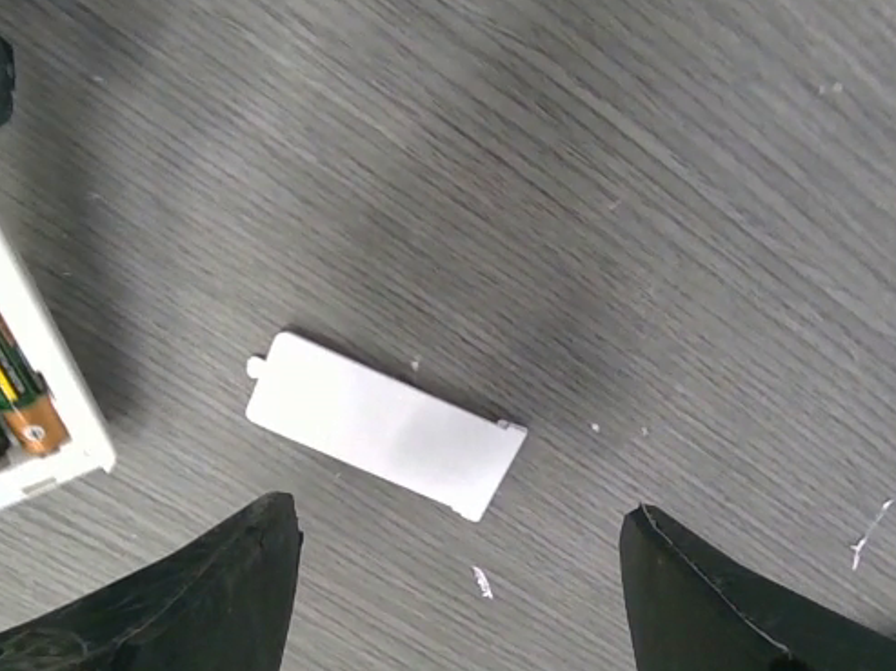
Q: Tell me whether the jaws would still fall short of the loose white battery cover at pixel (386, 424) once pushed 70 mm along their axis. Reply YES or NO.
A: NO
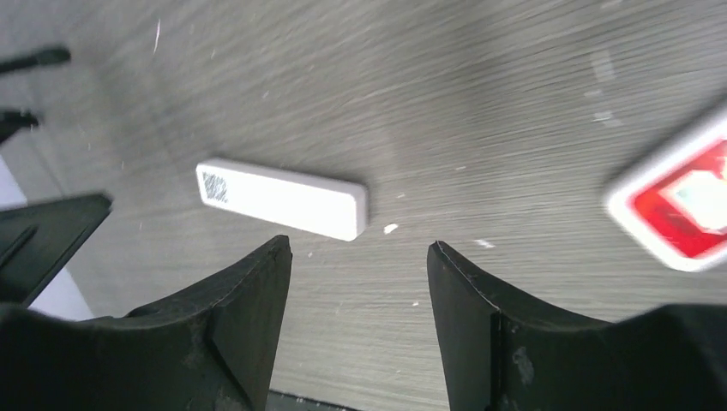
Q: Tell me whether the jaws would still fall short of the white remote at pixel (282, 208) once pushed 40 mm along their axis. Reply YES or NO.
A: YES
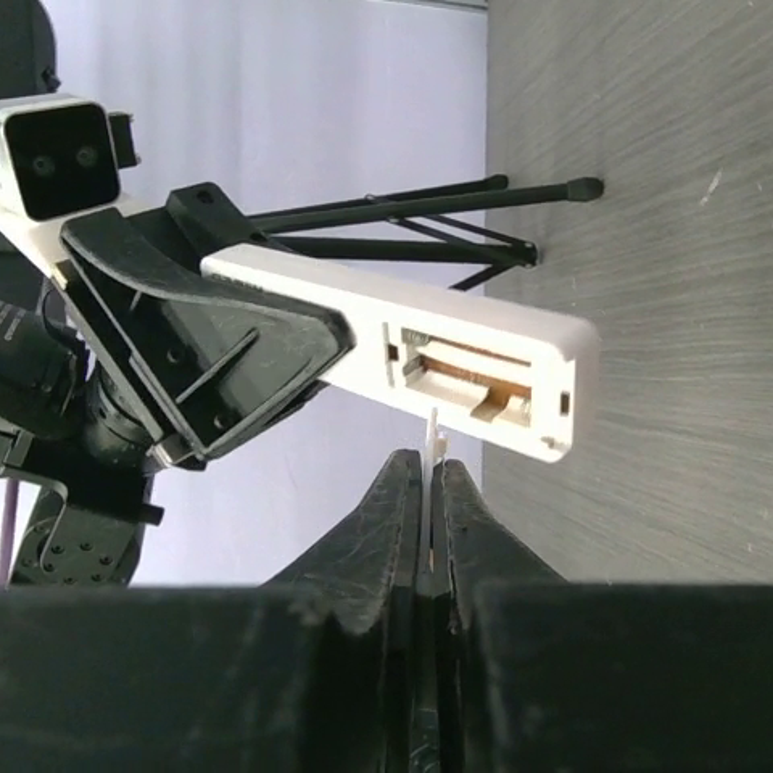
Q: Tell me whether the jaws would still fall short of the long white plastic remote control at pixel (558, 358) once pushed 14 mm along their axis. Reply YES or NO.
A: YES
